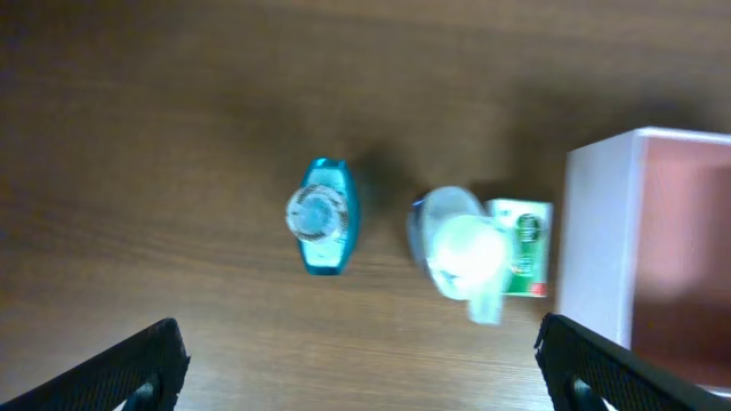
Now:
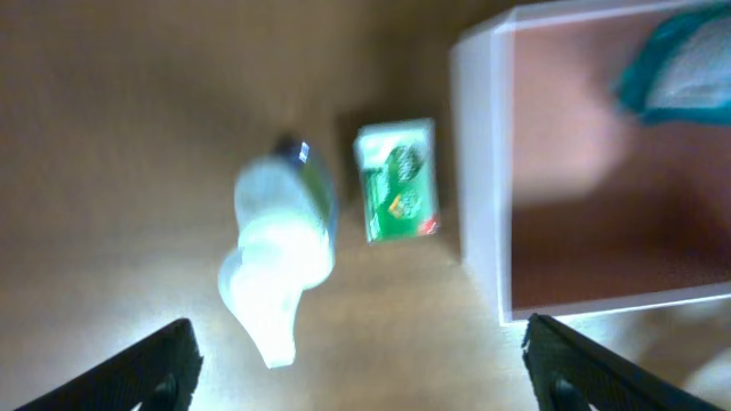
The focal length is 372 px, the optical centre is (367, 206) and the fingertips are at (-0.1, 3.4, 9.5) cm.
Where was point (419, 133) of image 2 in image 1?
[542, 209]
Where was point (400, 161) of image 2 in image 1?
[525, 226]
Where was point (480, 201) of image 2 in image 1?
[591, 281]
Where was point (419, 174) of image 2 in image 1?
[537, 243]
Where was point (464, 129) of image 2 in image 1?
[577, 218]
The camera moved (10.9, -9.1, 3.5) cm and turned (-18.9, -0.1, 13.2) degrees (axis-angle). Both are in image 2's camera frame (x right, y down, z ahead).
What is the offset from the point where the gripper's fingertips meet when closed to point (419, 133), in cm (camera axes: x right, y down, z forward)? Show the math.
Same point in image 1: (542, 209)
Lens distortion: small
Corrected for the turn = (542, 209) rotated by (18.9, 0.1, -13.2) degrees = (537, 38)
Shift in x = 537 − 419 = 118 px
Pixels from centre = 537 − 367 = 170 px
Depth = (focal length × move right − pixels from centre × move ahead) / shift = (372 × 10.9 − 170 × 3.5) / 118 = (4054.8 − 595) / 118 = 3459.8 / 118 = 29.3 cm
Right of the camera = (x − centre x) × depth / focal length = (419 − 367) × 29.3 / 372 = 4.1 cm
Down from the camera = (y − centre y) × depth / focal length = (133 − 206) × 29.3 / 372 = -5.7 cm
Offset = (right, down, depth) − fingertips = (4.1, -5.7, 29.3) − (-0.1, 3.4, 9.5) = (4.2, -9.1, 19.8) cm
Is that point where the fingertips would close? no
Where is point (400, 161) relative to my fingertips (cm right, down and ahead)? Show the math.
Same point in image 1: (525, 226)
Lens distortion: small
Corrected for the turn = (525, 226) rotated by (18.9, 0.1, -13.2) degrees = (520, 62)
Shift in x = 520 − 400 = 120 px
Pixels from centre = 520 − 367 = 153 px
Depth = (focal length × move right − pixels from centre × move ahead) / shift = (372 × 10.9 − 153 × 3.5) / 120 = (4054.8 − 535.5) / 120 = 3519.3 / 120 = 29.3 cm
Right of the camera = (x − centre x) × depth / focal length = (400 − 367) × 29.3 / 372 = 2.6 cm
Down from the camera = (y − centre y) × depth / focal length = (161 − 206) × 29.3 / 372 = -3.5 cm
Offset = (right, down, depth) − fingertips = (2.6, -3.5, 29.3) − (-0.1, 3.4, 9.5) = (2.7, -6.9, 19.8) cm
Is that point where the fingertips would close? no
